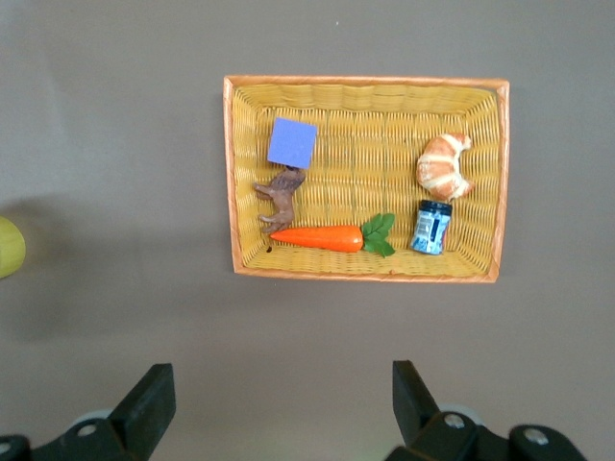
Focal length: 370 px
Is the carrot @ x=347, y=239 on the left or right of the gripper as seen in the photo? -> With respect to the fingers, the carrot @ x=347, y=239 is located on the right.
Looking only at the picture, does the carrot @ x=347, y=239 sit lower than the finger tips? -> No.
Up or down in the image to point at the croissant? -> In this camera frame, the fingers aim at the croissant once they move up.
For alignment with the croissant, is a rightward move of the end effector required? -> yes
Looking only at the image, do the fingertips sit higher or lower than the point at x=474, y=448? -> The fingertips are higher in the image.
